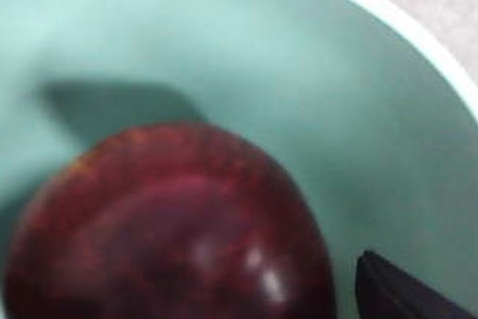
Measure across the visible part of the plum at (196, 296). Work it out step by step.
Real size ≈ 5.6 cm
Opposite edges: (3, 296), (334, 296)
Size in the image = 334 − 3 = 331 px
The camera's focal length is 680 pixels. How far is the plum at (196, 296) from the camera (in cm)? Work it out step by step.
Depth = focal length × real size / size in the image = 680 × 5.6 / 331 = 11.5 cm
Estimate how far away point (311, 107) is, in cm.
14.2
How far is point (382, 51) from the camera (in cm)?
11.7
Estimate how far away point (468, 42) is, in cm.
17.5
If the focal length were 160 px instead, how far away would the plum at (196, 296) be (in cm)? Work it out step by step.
Depth = focal length × real size / size in the image = 160 × 5.6 / 331 = 2.7 cm
